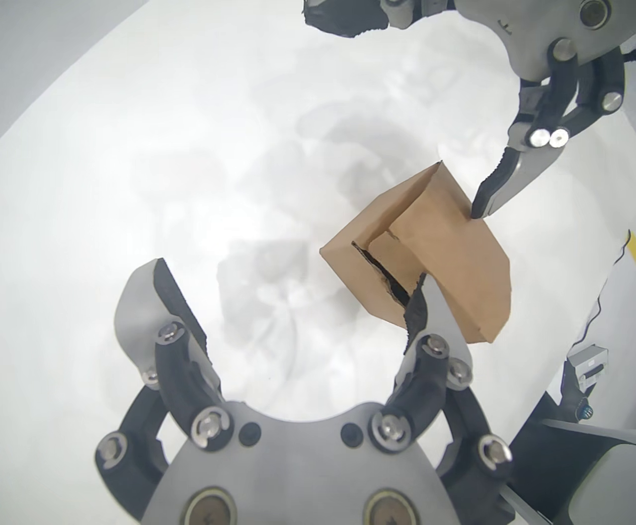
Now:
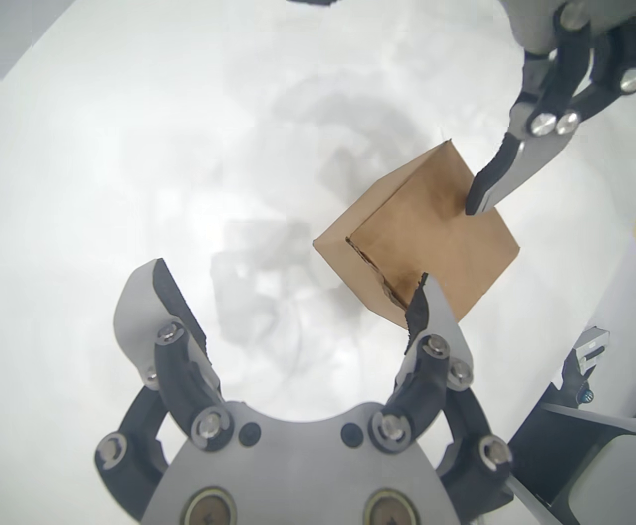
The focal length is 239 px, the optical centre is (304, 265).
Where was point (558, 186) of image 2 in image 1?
[547, 202]
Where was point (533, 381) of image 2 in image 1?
[531, 386]
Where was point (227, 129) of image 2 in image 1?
[248, 146]
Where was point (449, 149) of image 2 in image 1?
[443, 169]
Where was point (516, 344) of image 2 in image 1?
[512, 350]
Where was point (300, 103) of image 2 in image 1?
[312, 125]
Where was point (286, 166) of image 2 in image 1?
[299, 179]
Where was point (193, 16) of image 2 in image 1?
[221, 46]
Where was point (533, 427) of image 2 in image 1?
[533, 443]
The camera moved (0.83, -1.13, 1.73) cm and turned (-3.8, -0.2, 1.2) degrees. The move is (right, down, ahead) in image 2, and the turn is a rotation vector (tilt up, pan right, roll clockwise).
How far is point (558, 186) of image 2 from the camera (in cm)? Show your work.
In image 1: (547, 202)
Lens distortion: too large to triangulate
Depth by eye: about 24.3 cm
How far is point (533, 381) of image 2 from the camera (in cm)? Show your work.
In image 1: (531, 386)
Lens distortion: too large to triangulate
Depth by eye: about 26.0 cm
